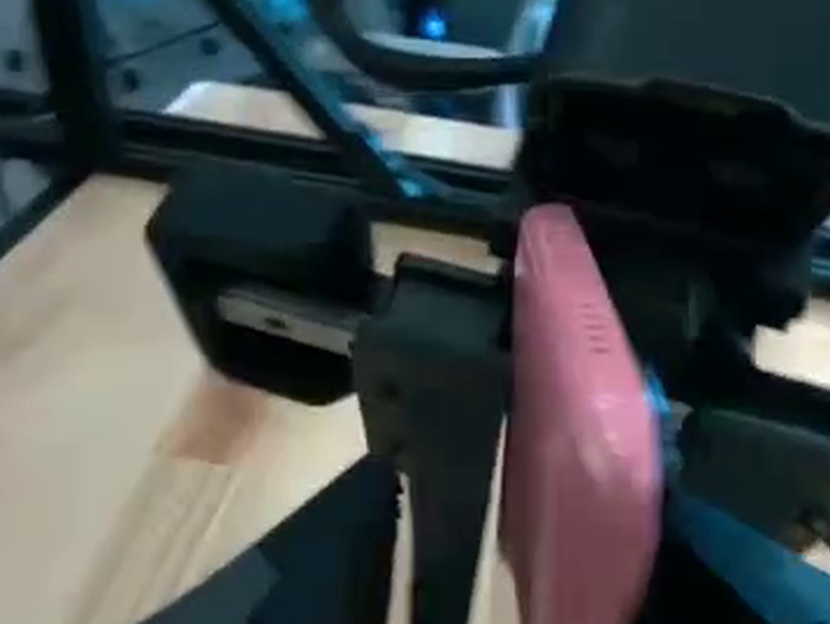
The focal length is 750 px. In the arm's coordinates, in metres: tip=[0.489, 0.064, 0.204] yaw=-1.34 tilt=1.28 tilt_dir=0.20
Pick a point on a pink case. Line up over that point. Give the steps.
Pink case: at (583, 469)
Spot straight below the gripper: (494, 564)
Error right in the picture ≈ 0.001 m
Error up in the picture ≈ -0.022 m (measured parallel to the ground, though from here the point appears above the landing spot)
Picture right, in the arm's axes = (cos(yaw), sin(yaw)) = (cos(-1.34), sin(-1.34)) = (0.229, -0.973)
Picture up, in the arm's axes = (-sin(yaw), cos(yaw)) = (0.973, 0.229)
Move = error right × picture right + error up × picture up = 0.001 × (0.229, -0.973) + (-0.022) × (0.973, 0.229) = (-0.021, -0.006) m
Target = tip + move = (0.489, 0.064) + (-0.021, -0.006) = (0.468, 0.058) m
Distance to move = √((-0.021)² + (-0.006)²) = 0.022 m
Lined up to begin with (within 0.02 m)? 0.022 ≥ 0.02, so no
